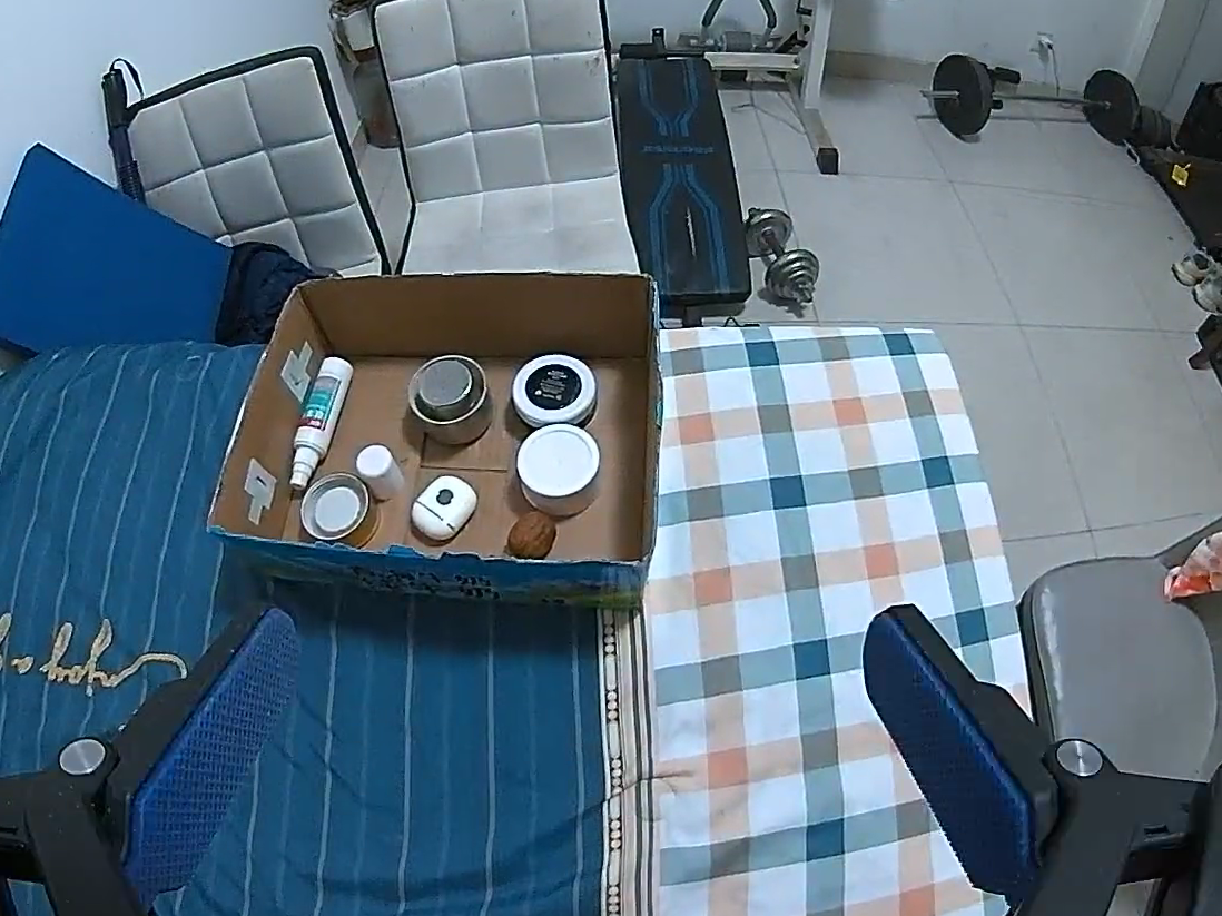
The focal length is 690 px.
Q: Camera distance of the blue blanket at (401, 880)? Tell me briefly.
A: 41.8 cm from the camera.
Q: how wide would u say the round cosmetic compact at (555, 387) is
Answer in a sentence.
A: My estimate is 7.4 cm.
